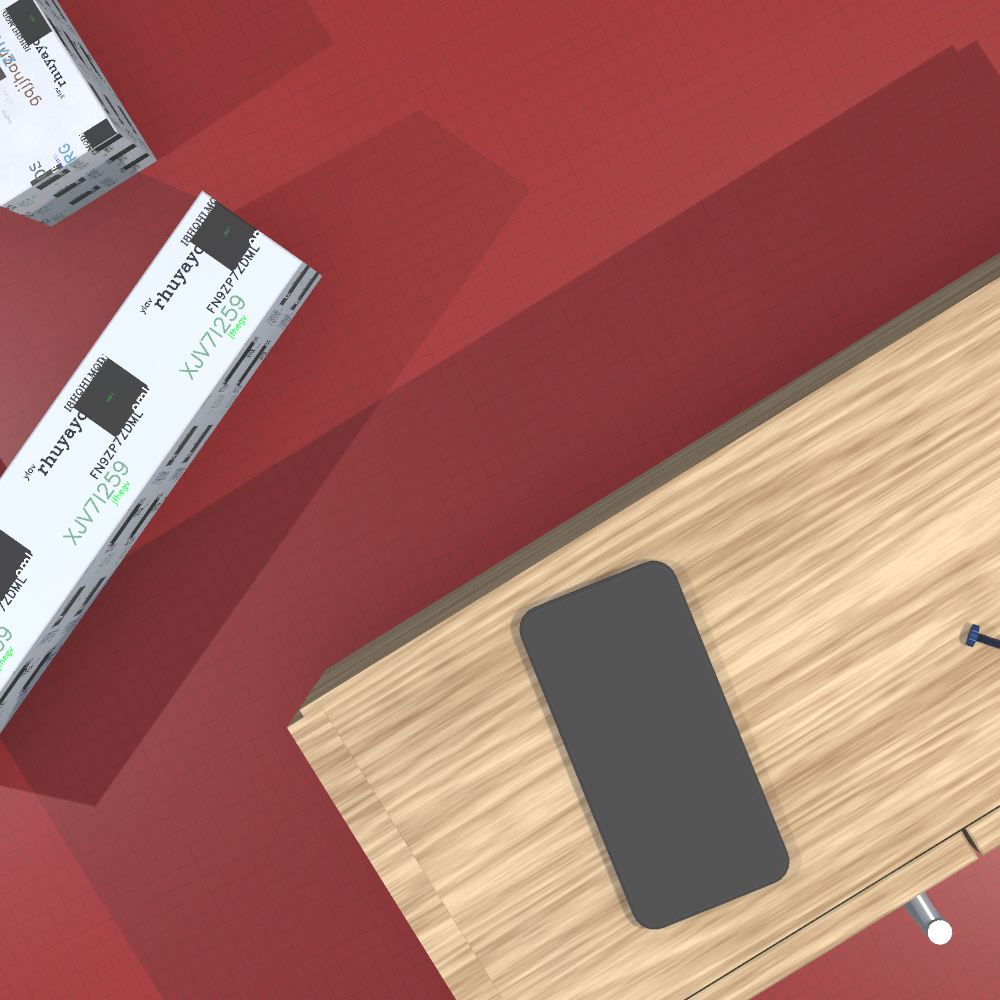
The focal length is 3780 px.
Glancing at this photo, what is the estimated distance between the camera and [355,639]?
186.0cm

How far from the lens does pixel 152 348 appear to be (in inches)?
65.73

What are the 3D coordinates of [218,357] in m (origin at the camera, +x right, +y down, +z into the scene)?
(-0.124, -0.063, 1.670)

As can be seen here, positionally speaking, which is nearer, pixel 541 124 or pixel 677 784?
pixel 677 784

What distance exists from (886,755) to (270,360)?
1.340 feet

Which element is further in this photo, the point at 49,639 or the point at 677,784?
the point at 49,639

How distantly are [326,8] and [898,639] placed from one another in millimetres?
460

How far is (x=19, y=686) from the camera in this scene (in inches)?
69.60

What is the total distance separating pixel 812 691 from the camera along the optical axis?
5.302 ft

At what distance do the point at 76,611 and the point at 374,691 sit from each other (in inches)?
9.18

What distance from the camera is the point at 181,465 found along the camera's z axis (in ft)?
5.93

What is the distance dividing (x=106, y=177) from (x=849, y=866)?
0.49m

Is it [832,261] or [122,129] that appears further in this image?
[832,261]

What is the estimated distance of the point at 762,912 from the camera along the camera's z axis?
5.310 ft

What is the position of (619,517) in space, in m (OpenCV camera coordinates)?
(0.051, 0.007, 1.614)

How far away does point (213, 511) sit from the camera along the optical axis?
6.098 feet

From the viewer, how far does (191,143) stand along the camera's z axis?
185.4cm
